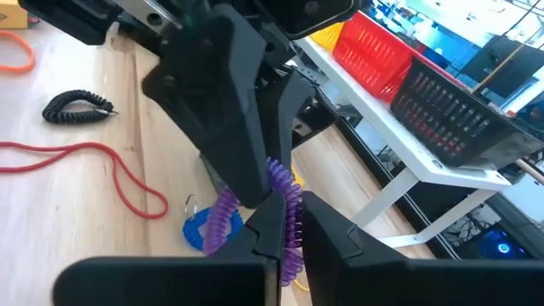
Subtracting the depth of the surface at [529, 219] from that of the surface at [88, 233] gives -1781 millimetres.
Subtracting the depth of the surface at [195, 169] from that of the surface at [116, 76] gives 46 millimetres.
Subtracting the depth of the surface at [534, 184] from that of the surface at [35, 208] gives -1960 millimetres.
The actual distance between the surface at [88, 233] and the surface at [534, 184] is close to 2941 millimetres.
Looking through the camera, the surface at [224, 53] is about 117 millimetres away.
